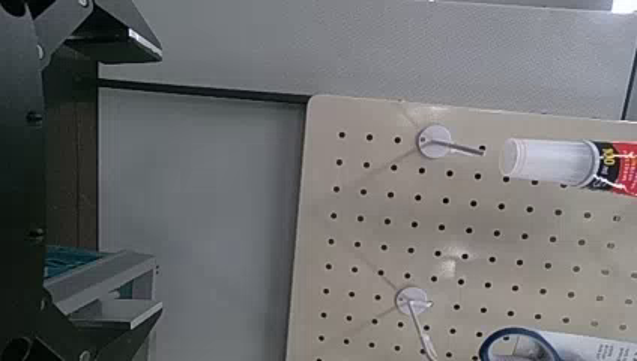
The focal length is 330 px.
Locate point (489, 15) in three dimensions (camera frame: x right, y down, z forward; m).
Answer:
(0.180, -0.180, 0.345)

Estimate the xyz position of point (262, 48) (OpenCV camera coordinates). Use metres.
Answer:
(-0.066, -0.153, 0.368)

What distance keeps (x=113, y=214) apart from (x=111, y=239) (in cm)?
3.3

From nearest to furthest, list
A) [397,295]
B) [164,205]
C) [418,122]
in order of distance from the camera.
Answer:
[418,122] < [397,295] < [164,205]

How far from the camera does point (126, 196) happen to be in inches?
15.79

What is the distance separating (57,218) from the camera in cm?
35.4

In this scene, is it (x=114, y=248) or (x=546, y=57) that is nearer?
(x=546, y=57)

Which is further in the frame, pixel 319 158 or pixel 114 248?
pixel 114 248

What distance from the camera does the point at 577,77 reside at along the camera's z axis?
0.35m

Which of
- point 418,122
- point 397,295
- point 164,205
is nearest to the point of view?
point 418,122

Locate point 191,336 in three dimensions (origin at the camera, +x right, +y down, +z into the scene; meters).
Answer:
(-0.166, 0.196, 0.418)

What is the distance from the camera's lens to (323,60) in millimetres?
365

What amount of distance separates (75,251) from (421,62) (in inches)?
14.96

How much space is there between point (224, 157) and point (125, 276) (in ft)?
0.61

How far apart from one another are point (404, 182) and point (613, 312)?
0.856 ft

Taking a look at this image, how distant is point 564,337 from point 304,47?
0.37m

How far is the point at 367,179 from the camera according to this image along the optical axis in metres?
0.35

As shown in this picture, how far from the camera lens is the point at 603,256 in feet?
1.10

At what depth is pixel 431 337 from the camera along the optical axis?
363 millimetres

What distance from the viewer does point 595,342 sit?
26.5 centimetres

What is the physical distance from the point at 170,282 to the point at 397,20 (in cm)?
41.2

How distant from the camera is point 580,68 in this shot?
13.58 inches

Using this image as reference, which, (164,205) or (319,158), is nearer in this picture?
(319,158)
